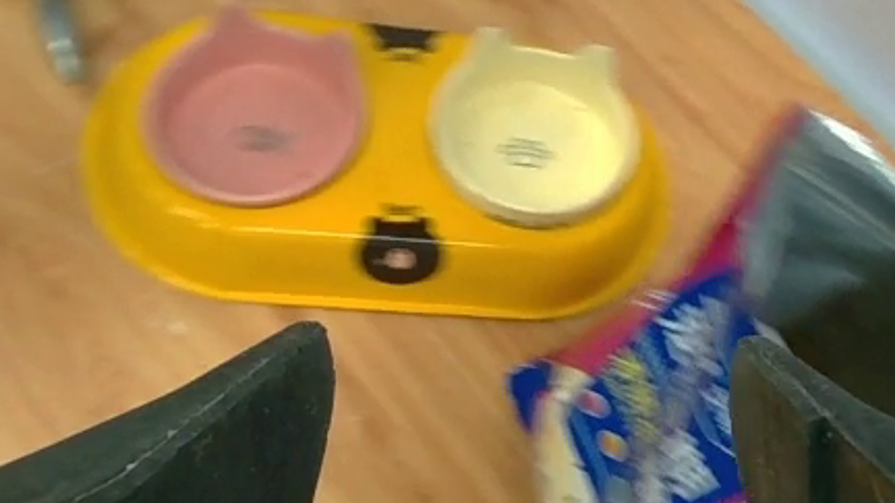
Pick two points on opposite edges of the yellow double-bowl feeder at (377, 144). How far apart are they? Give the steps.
Real size ≈ 18.7 cm
Opposite edges: (363, 307), (388, 27)
Size in pixels = √((388 - 363)² + (307 - 27)²) = 281 px
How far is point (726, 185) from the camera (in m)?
0.646
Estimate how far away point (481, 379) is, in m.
0.545
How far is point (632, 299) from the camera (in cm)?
59.1
